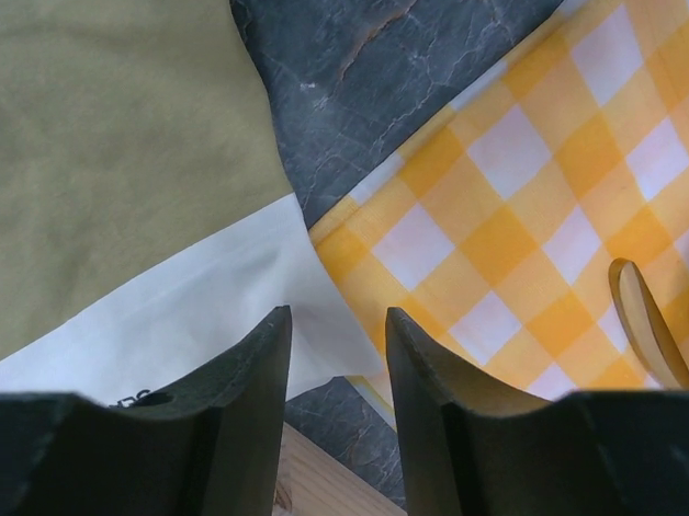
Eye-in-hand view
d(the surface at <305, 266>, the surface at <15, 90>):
104 mm
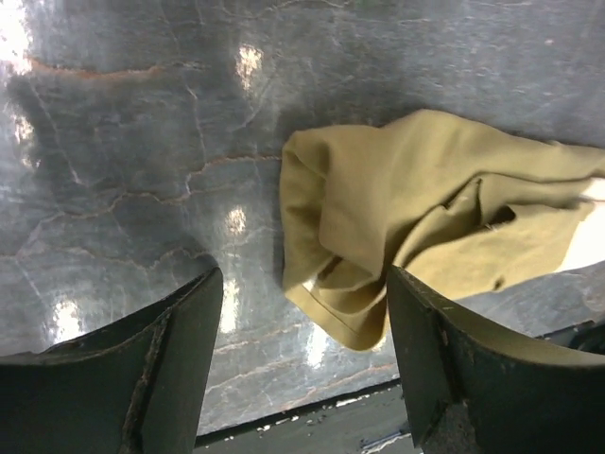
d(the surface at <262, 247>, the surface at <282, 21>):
84 mm
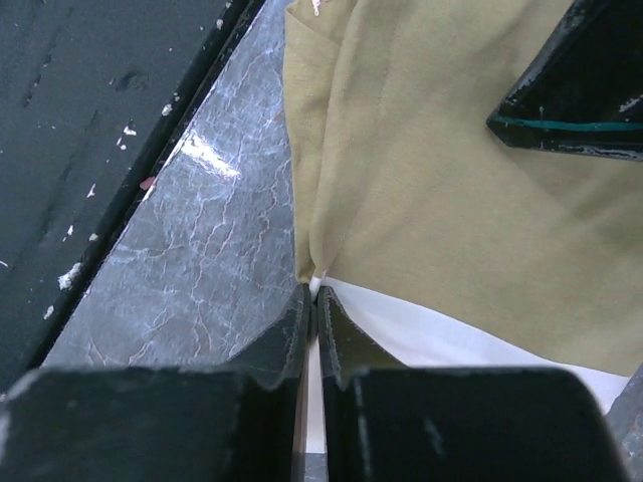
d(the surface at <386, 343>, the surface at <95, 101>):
136 mm
